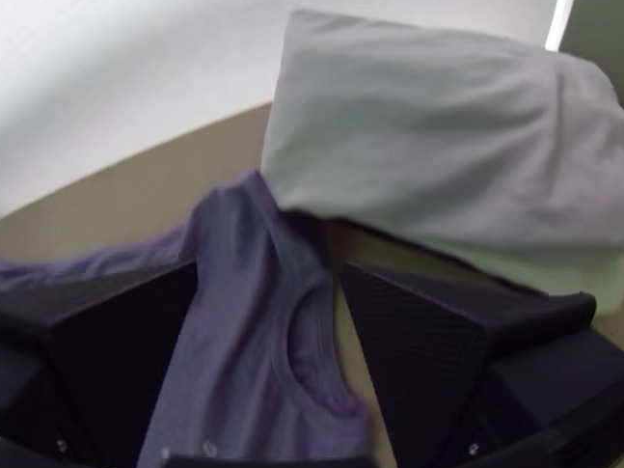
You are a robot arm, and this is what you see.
From the lens, the shirt seen at <232, 350> is about 29.0 cm away.
From the lens, the point at <406, 289> is about 7.2 cm away.
From the lens, the point at <112, 67> is about 32.2 cm away.
From the lens, the point at <210, 450> is about 25.5 cm away.
From the lens, the point at <276, 182> is about 24.2 cm away.
From the lens, the point at <507, 98> is about 18.2 cm away.
The point at <420, 20> has a depth from the camera of 38.3 cm.
In this image, the depth of the point at <32, 245> is roughly 38.7 cm.
